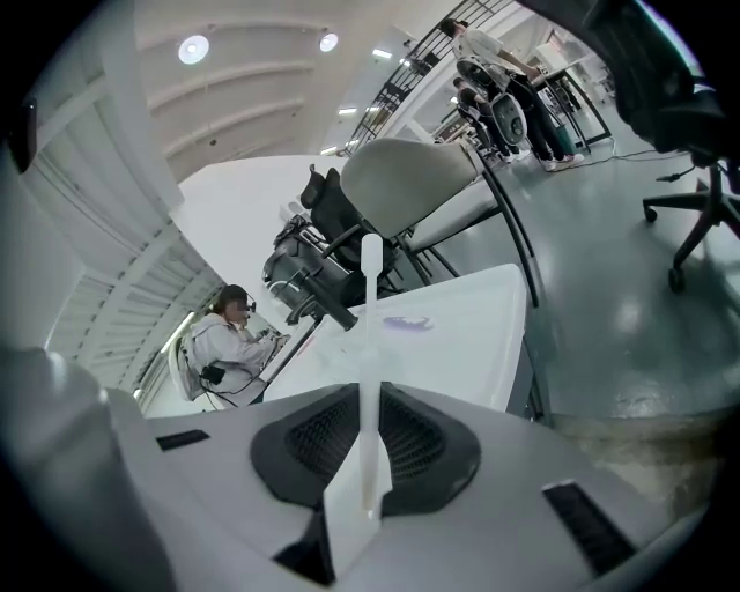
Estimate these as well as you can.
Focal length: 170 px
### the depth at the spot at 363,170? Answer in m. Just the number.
0.425

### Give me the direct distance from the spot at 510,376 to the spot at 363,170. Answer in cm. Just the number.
53.9

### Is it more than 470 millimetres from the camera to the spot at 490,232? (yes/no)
yes

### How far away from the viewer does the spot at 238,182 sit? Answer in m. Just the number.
2.115

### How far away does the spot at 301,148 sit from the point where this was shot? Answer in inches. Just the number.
194.0

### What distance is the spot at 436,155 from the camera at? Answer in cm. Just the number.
36.6

